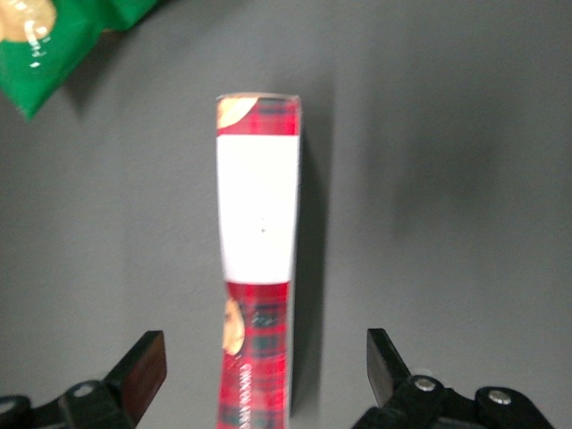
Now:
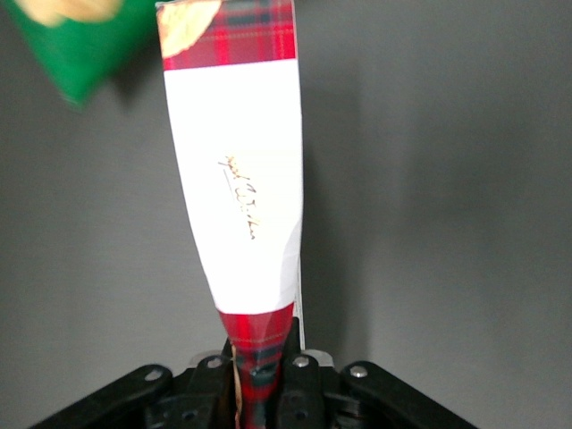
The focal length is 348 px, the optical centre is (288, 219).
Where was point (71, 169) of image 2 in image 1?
[35, 172]
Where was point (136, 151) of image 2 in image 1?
[93, 153]
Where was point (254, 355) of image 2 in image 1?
moved
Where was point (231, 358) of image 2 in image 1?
on the gripper
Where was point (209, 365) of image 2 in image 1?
on the gripper
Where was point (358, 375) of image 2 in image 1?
on the gripper
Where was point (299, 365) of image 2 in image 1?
on the gripper
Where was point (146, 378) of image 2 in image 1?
on the gripper
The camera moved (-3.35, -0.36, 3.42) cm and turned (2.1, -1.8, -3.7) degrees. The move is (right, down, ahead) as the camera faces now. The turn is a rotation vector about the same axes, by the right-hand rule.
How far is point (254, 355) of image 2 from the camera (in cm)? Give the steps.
Same point in image 1: it moved, so can't triangulate
Depth by eye ~ 10.6 cm
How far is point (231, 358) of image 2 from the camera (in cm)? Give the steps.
Same point in image 1: it moves with the camera, so can't triangulate
Depth by eye ~ 11.8 cm
